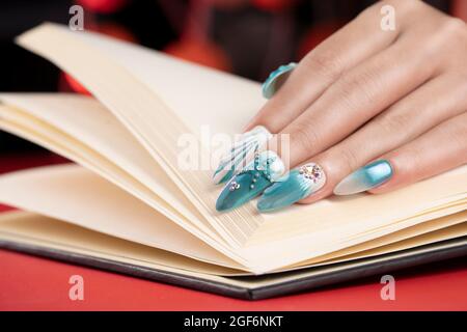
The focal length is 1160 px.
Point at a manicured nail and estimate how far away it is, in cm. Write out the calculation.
Pixel: (251, 181)
Endpoints: (216, 209), (279, 158)
Size in pixels = sqrt((279 - 216)^2 + (209 - 158)^2) = 81 px
Real size: about 2.7 cm
Depth = focal length * real size / size in pixels = 1160 * 2.7 / 81 = 38.7 cm
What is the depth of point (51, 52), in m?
0.487
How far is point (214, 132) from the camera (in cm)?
42.8
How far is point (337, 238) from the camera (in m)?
0.373
